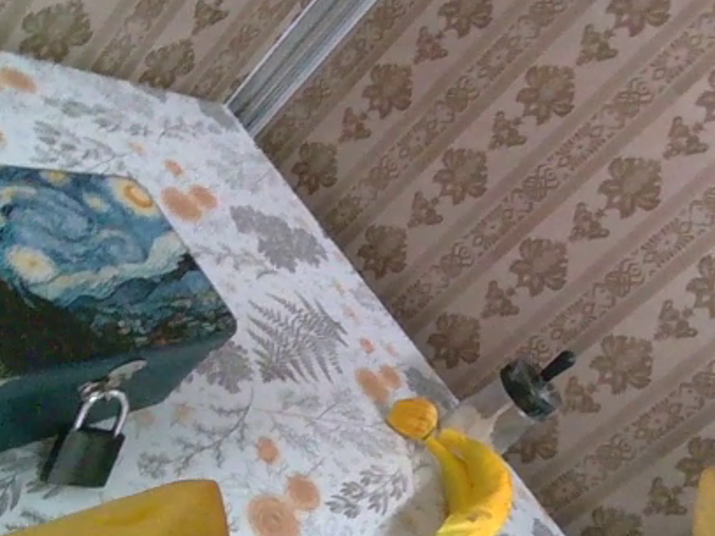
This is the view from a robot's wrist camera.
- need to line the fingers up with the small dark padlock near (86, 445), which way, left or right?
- Left
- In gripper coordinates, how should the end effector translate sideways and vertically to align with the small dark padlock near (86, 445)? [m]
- Left by 0.18m, then down by 0.16m
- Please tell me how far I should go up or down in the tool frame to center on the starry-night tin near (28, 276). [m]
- Down by 0.08m
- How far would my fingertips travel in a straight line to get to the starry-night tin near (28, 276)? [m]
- 0.30m
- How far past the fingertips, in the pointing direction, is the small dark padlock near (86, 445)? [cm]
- 20cm
